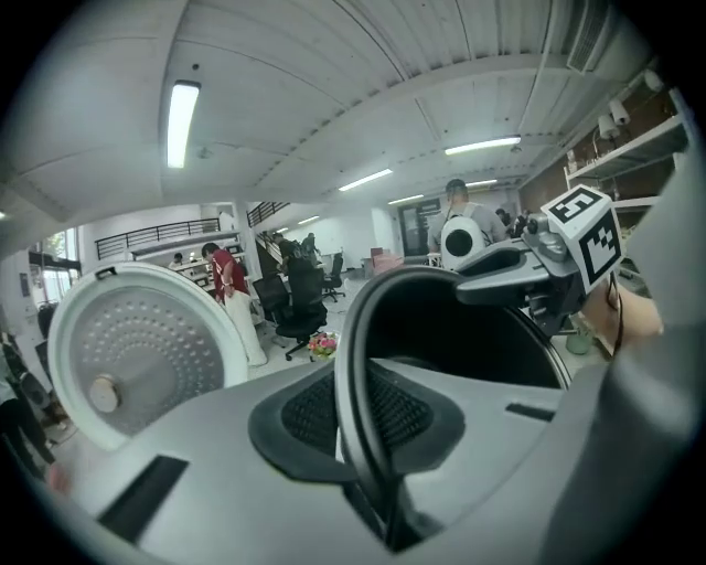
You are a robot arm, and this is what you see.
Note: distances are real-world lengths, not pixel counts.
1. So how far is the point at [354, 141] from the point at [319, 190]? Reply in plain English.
roughly 222cm
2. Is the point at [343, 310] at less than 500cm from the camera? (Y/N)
Y.
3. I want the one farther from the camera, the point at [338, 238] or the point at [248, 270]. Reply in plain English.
That would be the point at [338, 238].
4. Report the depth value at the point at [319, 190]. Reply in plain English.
424cm, roughly.
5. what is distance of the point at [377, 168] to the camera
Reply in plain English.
Somewhere near 343cm.
